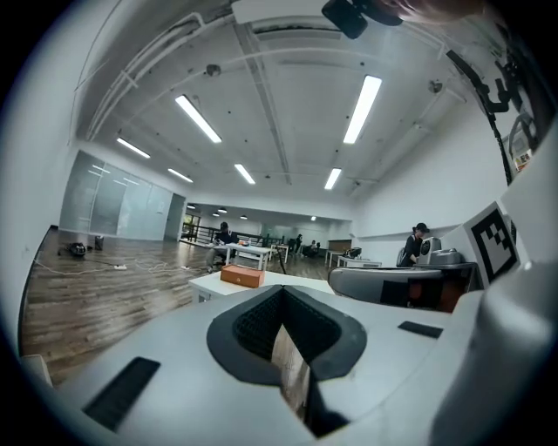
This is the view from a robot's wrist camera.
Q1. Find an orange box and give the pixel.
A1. (242,276)

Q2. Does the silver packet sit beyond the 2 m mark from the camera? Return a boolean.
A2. no silver packet visible

